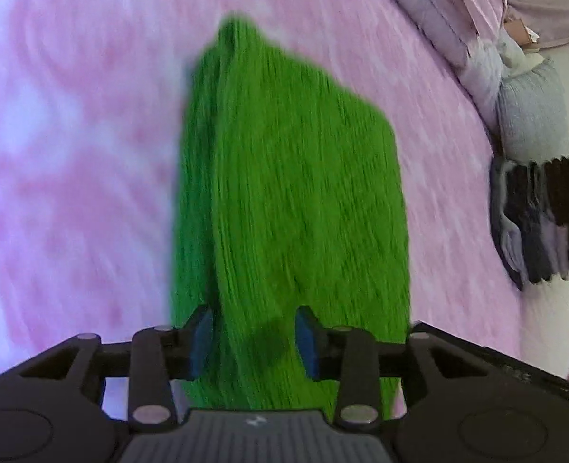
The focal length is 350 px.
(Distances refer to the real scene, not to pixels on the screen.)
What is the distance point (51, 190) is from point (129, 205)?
43 mm

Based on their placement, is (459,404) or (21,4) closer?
(459,404)

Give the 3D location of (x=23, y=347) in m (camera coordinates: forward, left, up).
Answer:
(0.122, 0.116, -0.053)

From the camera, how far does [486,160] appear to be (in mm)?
822

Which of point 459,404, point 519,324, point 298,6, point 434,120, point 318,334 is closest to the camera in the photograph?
point 459,404

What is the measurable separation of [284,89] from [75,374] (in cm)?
19.3

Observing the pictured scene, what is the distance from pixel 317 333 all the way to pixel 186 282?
3.40 inches

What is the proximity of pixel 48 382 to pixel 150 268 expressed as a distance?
0.379ft

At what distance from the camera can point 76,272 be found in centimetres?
14.6

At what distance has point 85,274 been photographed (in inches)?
5.89

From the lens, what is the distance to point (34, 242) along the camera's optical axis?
0.13 meters

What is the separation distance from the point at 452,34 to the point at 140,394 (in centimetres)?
82.3

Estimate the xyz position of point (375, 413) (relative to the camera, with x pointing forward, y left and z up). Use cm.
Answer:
(6.5, -1.9, -3.7)

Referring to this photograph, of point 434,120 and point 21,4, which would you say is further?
point 434,120

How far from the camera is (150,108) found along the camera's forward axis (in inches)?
7.35

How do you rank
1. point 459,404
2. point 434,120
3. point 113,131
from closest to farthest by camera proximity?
1. point 459,404
2. point 113,131
3. point 434,120

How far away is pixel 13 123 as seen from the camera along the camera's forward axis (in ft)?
0.42

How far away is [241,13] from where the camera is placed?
0.839 ft

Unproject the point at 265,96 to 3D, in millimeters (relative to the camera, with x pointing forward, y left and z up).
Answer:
(196, 10, 78)

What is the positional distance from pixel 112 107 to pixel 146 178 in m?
0.04

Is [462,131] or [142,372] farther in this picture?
[462,131]

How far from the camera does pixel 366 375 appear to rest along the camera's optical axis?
0.261ft

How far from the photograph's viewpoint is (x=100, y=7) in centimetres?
16.6
